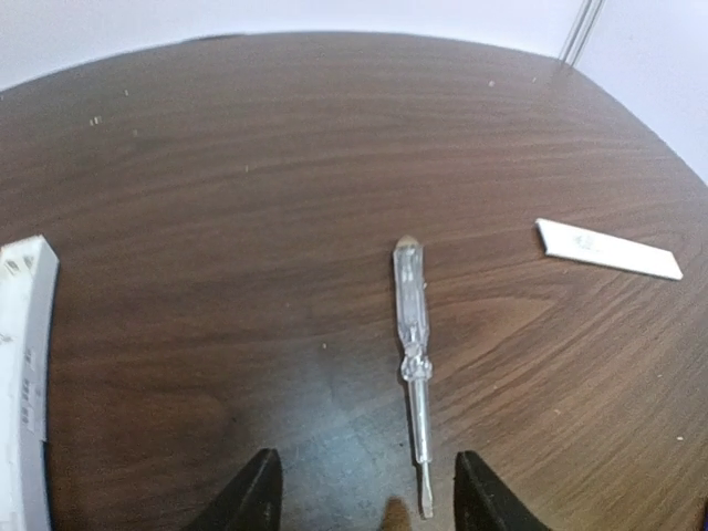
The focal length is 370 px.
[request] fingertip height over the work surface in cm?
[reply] roughly 4.3cm
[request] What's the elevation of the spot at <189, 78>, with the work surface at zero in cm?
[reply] roughly 0.0cm
